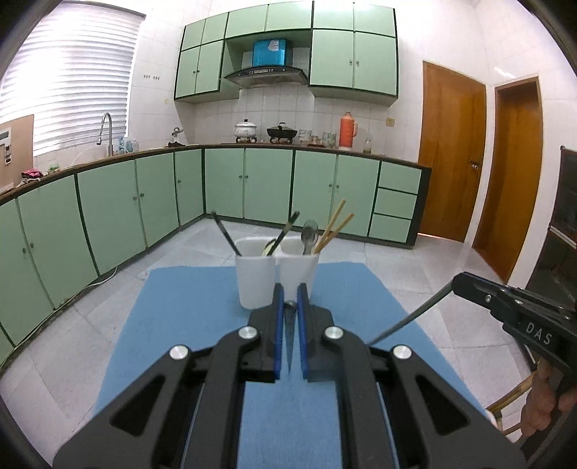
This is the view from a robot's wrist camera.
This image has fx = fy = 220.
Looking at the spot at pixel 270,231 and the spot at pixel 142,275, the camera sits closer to the spot at pixel 142,275.
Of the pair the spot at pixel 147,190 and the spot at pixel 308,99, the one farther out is the spot at pixel 308,99.
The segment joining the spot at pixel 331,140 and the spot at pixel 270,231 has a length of 3.3 ft.
